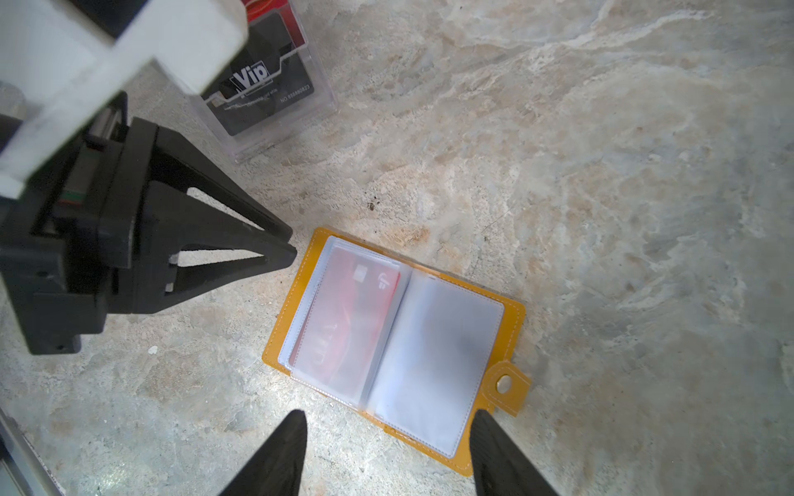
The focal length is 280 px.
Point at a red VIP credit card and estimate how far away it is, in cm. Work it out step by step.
Location: (343, 326)
Edges: (310, 308), (380, 335)
Apparent size = sqrt((380 - 310)^2 + (335 - 308)^2) = 75 px
Real size: about 5.4 cm
Distance = focal length * real size / apparent size = 280 * 5.4 / 75 = 20.2 cm
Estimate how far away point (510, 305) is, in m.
0.180
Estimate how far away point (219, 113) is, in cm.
23.6
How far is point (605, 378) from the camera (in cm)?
16.7
